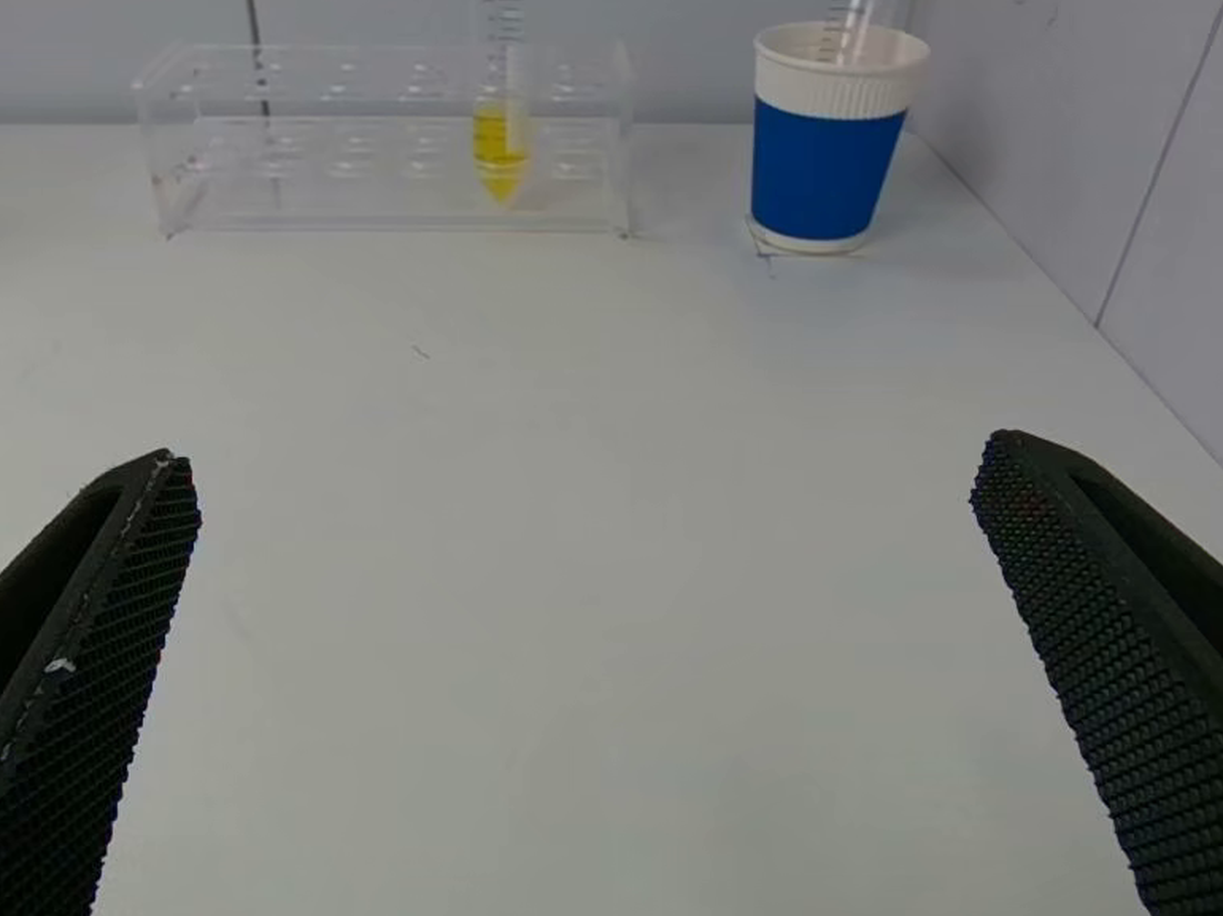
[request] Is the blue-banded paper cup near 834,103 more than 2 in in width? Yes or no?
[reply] yes
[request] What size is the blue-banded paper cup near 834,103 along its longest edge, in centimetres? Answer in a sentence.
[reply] The span of the blue-banded paper cup near 834,103 along its longest direction is 8.9 cm.
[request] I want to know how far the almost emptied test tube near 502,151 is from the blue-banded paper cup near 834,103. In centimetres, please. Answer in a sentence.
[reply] In the real scene, the almost emptied test tube near 502,151 and the blue-banded paper cup near 834,103 are separated by 15.4 cm, point to point.
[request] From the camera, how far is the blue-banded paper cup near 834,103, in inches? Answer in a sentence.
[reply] The z-distance from the camera to the blue-banded paper cup near 834,103 is 17.7 in.
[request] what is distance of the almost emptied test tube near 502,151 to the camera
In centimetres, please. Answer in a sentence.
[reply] The camera sees the almost emptied test tube near 502,151 at a depth of 50.3 cm.
